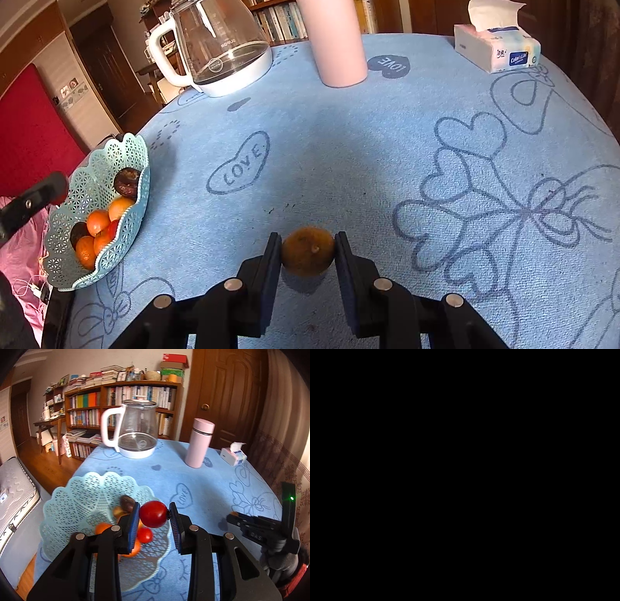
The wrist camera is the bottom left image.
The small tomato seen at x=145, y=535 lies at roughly 16.6 cm from the camera.
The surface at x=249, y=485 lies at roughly 34.9 cm from the camera.
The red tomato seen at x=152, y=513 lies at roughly 10.5 cm from the camera.
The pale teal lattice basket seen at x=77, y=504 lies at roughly 19.6 cm from the camera.
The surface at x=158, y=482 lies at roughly 31.2 cm from the camera.
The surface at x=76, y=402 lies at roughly 120.4 cm from the camera.
